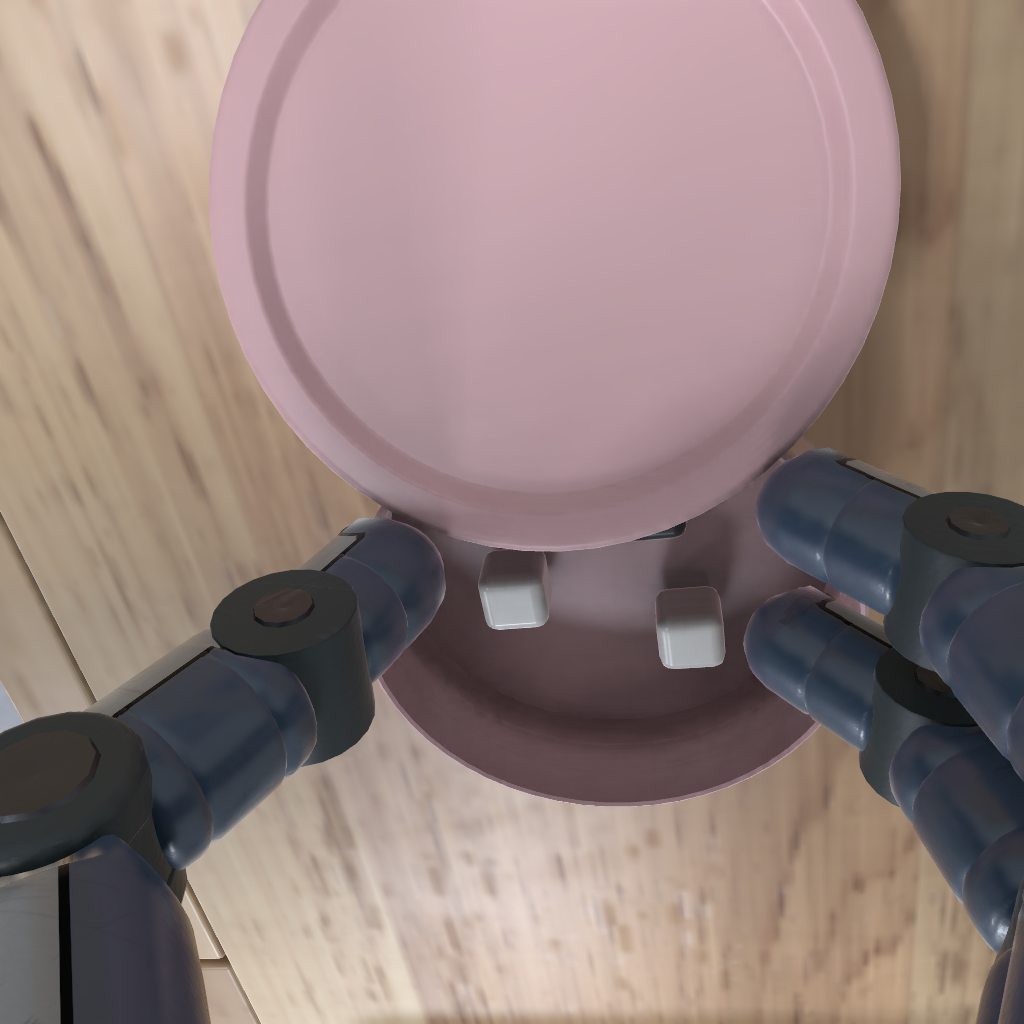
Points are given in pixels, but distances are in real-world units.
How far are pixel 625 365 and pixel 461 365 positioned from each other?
0.064 feet

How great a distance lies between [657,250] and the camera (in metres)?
0.106

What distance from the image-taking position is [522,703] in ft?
0.552

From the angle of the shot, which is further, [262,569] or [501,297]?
[262,569]

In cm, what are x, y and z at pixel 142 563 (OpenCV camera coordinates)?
(-6.4, 0.9, 16.4)

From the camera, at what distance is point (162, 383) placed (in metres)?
0.145

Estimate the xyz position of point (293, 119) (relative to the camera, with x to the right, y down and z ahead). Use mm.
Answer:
(-25, -45, 109)

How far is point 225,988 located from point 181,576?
127mm

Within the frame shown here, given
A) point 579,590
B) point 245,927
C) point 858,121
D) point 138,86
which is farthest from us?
point 245,927

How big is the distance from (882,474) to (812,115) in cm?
3.9

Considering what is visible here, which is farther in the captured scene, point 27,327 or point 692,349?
point 27,327

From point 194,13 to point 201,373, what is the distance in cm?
4.9

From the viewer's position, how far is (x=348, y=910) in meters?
0.208

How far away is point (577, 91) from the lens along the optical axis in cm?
10.4

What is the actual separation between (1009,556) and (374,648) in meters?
0.064

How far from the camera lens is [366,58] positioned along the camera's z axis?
106 millimetres

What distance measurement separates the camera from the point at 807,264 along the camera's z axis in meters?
0.104

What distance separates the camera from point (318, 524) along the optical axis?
0.156m

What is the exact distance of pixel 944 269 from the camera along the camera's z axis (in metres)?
0.125

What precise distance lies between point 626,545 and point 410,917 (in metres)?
0.109

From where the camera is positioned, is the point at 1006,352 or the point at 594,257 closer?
the point at 594,257

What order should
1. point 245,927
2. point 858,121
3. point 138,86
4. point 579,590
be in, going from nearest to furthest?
point 858,121
point 138,86
point 579,590
point 245,927

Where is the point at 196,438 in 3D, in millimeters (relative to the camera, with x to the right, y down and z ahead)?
(-50, -12, 150)
